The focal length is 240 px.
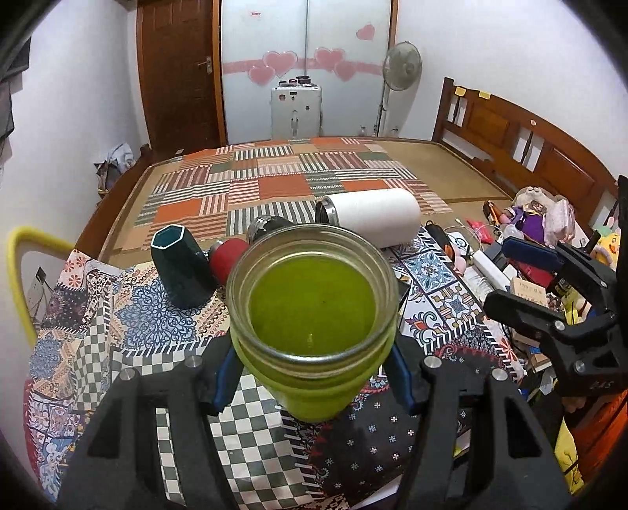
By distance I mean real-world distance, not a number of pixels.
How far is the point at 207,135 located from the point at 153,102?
30.60 inches

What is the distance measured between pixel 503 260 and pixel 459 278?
0.376 meters

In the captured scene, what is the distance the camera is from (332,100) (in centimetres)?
183.0

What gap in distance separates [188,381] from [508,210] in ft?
3.743

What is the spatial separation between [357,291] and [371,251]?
1.7 cm

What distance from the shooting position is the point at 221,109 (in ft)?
5.309

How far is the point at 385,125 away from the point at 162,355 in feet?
7.812

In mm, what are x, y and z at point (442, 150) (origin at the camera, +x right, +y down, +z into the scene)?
(863, -689, 1360)

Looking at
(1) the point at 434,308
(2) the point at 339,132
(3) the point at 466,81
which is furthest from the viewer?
(2) the point at 339,132

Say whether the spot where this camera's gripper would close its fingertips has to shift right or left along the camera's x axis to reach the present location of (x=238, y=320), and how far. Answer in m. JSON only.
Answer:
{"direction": "left", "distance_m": 0.023}

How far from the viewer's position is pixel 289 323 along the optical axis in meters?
0.107

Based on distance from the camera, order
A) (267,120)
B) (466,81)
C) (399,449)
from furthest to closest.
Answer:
(267,120)
(466,81)
(399,449)

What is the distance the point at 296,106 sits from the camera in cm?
148.1

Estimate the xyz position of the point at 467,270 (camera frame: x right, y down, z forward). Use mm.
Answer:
(412, 48, 553)

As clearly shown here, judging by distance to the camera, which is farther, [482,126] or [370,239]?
[482,126]

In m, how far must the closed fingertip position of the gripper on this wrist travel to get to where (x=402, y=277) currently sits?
0.218

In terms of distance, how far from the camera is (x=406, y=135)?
1836 millimetres

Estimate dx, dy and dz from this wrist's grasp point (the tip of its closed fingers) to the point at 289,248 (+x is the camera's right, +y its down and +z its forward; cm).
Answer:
(-0.9, -3.6, -4.1)

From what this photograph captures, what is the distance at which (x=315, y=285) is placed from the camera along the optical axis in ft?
0.323

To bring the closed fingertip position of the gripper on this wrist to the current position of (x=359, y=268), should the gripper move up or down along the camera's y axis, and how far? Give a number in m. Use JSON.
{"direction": "up", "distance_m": 0.029}

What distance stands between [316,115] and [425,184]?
103.9cm

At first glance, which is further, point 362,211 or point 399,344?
point 362,211

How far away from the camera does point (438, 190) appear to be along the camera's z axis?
0.915 m

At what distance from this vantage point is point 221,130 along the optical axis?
1760mm

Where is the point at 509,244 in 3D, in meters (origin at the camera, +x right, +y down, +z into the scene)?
(0.160, -0.007, 0.150)

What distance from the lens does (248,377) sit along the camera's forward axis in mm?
210
